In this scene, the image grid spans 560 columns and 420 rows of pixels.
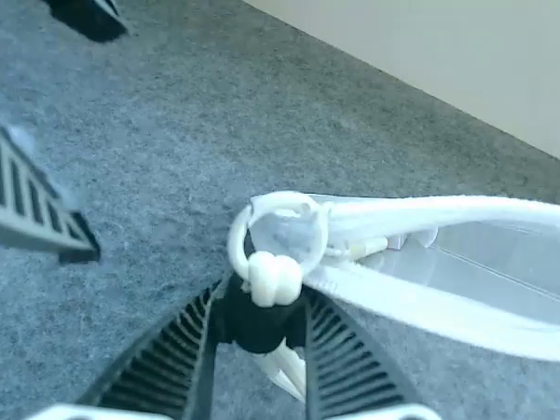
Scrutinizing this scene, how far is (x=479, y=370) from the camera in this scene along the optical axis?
27.0 centimetres

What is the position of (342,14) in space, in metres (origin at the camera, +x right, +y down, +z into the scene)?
(0.069, -0.217, 0.467)

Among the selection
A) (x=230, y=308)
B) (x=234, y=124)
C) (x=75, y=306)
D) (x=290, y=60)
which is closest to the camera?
(x=230, y=308)

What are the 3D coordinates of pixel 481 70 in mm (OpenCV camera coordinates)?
(208, -144, 432)

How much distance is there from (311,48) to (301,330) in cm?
43.6

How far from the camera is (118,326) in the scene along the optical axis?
24.4cm

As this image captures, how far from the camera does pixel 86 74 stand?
38.5 cm

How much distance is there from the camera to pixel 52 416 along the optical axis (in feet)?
0.230

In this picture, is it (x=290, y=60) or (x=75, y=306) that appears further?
(x=290, y=60)

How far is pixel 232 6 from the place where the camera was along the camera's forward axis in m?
0.515

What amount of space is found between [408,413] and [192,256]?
0.224 meters

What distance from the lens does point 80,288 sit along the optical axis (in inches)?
10.06

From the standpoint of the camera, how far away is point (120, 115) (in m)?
0.359

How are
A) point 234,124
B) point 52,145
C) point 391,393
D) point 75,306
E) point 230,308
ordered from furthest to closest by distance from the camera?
point 234,124 → point 52,145 → point 75,306 → point 230,308 → point 391,393

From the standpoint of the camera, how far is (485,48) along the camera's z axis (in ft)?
1.370

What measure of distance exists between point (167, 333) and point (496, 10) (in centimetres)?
43.0

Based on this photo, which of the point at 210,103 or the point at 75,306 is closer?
the point at 75,306

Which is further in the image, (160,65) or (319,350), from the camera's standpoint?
(160,65)

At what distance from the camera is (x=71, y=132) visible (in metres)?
0.335

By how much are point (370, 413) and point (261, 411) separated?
16.9cm

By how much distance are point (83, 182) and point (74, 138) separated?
4.8 cm

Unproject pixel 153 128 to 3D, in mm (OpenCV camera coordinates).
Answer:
(-107, -69, 355)

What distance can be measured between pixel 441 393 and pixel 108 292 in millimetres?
210
